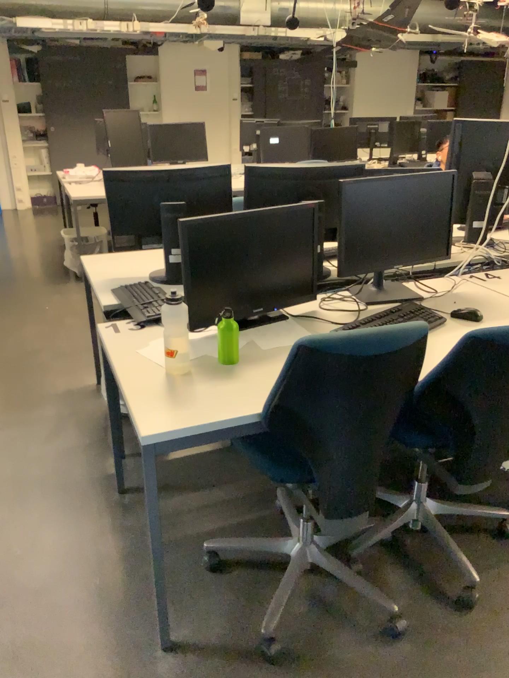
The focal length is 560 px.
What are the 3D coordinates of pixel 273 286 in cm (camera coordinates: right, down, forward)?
(7, -17, 206)

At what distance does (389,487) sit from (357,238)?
1001 millimetres

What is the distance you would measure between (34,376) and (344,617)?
225 cm

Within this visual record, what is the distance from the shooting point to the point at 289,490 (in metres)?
2.05

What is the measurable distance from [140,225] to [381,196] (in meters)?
1.04

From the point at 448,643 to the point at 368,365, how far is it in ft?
3.15

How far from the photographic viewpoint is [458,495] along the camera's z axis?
190cm

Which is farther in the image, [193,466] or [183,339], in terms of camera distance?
[193,466]

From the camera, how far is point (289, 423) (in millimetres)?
1425

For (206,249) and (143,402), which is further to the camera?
(206,249)

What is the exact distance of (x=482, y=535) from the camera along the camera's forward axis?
2.04 metres

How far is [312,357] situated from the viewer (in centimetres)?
129

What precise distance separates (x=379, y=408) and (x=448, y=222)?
1.25 meters

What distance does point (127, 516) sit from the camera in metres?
2.15

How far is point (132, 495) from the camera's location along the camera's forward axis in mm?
2273

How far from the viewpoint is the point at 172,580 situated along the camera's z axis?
6.13 feet

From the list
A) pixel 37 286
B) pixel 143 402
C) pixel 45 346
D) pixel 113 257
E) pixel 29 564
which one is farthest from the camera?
pixel 37 286

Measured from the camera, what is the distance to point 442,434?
1728mm

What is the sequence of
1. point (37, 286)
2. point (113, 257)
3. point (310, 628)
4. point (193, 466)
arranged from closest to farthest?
point (310, 628) < point (193, 466) < point (113, 257) < point (37, 286)

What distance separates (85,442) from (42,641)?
104 centimetres

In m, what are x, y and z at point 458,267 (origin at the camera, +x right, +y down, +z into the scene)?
(0.95, -0.30, 2.61)

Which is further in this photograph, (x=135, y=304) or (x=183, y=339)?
(x=135, y=304)

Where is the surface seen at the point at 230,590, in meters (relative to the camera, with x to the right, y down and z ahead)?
(-0.07, 0.84, 1.83)
